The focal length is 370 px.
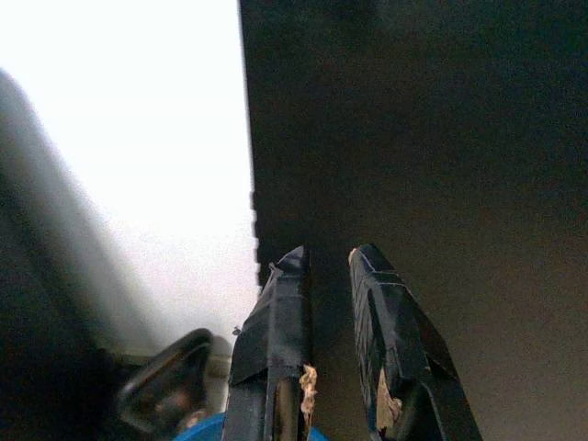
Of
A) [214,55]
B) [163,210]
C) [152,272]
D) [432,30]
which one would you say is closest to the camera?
[432,30]

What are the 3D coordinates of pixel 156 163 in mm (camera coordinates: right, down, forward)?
(-208, -80, 561)

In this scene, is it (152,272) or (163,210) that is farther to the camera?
(152,272)

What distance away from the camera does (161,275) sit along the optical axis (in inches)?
29.13

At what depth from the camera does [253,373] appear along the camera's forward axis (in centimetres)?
6.5

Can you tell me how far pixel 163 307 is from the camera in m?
0.807

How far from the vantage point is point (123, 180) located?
0.591 metres

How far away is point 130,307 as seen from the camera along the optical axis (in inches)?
32.46

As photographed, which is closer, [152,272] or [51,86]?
[51,86]

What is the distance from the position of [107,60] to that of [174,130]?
11.7 cm

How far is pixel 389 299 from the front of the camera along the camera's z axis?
0.079 metres

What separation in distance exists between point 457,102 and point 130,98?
0.413 metres

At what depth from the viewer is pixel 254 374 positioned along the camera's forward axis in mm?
65

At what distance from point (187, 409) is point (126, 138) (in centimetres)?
56.4

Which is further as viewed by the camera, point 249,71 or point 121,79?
point 121,79

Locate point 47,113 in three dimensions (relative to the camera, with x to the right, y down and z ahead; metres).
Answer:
(-0.358, -0.149, 0.536)

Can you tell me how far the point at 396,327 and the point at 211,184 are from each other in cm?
52.5

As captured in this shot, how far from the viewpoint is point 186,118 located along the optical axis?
0.511 meters

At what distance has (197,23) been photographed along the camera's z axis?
434 millimetres

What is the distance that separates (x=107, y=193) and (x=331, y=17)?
0.481 meters

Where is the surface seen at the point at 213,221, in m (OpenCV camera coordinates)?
(-0.134, 0.010, 0.618)

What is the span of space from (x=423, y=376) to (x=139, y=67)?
517mm

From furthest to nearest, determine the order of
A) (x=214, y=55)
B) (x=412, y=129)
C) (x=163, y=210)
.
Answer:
(x=163, y=210) → (x=214, y=55) → (x=412, y=129)
